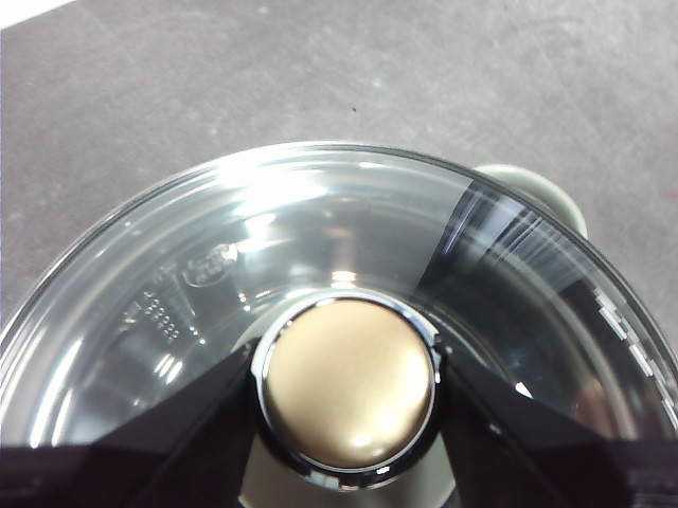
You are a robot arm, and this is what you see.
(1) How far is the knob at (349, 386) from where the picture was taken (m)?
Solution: Roughly 0.110 metres.
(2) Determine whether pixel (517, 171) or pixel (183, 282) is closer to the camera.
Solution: Pixel (183, 282).
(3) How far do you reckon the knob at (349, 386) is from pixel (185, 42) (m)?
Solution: Roughly 0.456 metres.
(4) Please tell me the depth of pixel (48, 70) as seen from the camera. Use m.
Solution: Roughly 0.439 metres.
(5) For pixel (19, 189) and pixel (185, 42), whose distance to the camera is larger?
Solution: Pixel (185, 42).
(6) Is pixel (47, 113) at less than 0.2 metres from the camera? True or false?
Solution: False.
